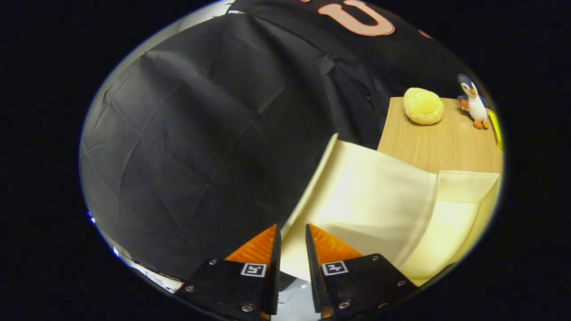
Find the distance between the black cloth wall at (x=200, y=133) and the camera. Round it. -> about 43 centimeters
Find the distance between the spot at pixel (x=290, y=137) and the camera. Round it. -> about 67 centimeters
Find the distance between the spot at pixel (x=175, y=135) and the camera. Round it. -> about 38 centimeters
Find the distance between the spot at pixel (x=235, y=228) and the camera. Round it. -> about 55 centimeters
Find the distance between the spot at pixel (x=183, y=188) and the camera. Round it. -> about 41 centimeters
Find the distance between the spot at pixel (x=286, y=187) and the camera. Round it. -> about 70 centimeters
